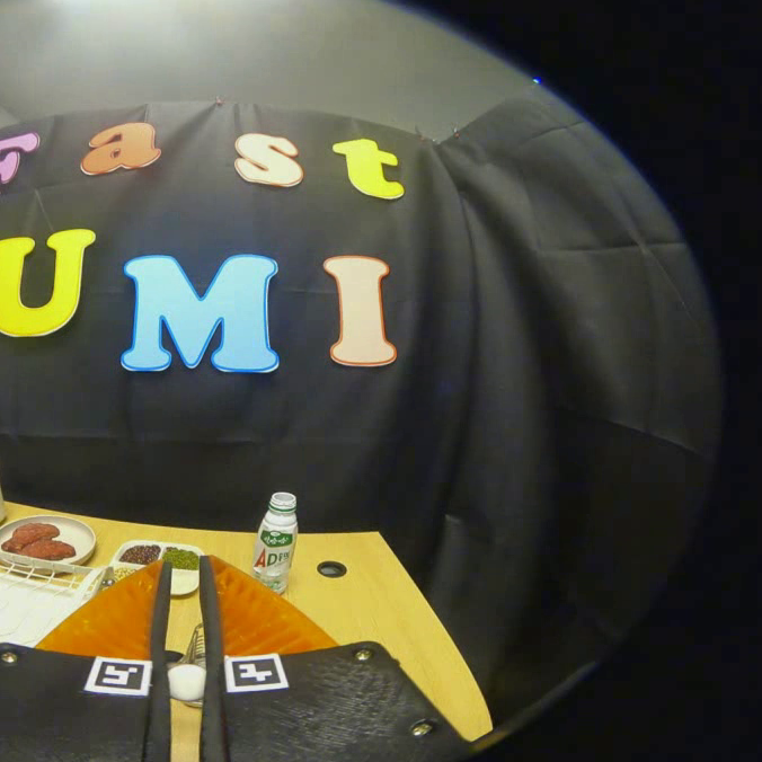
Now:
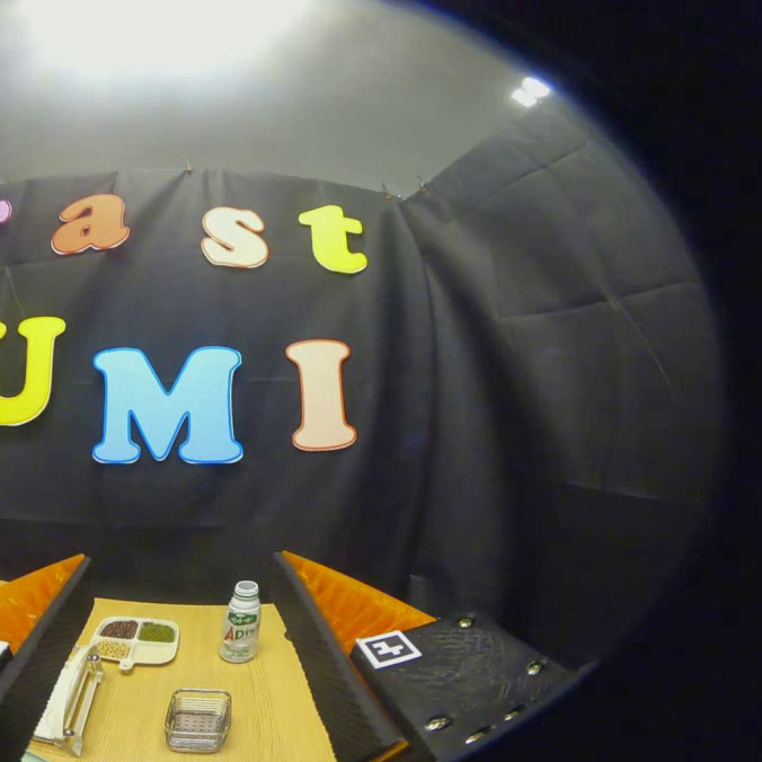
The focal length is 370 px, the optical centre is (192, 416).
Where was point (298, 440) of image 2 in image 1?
[336, 353]
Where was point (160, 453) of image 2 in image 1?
[192, 360]
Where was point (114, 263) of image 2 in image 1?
[145, 180]
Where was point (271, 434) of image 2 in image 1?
[307, 346]
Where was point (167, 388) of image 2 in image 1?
[200, 293]
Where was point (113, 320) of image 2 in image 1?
[144, 231]
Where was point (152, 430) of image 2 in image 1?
[184, 335]
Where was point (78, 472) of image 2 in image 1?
[105, 382]
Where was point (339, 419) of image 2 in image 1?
[379, 335]
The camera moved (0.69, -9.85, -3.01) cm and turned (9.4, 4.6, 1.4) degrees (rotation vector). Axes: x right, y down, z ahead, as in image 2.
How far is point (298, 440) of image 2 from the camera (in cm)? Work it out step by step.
Same point in image 1: (336, 353)
Lens distortion: too large to triangulate
Estimated depth: about 84.6 cm
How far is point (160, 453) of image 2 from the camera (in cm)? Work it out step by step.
Same point in image 1: (192, 360)
Lens distortion: too large to triangulate
Estimated depth: about 84.5 cm
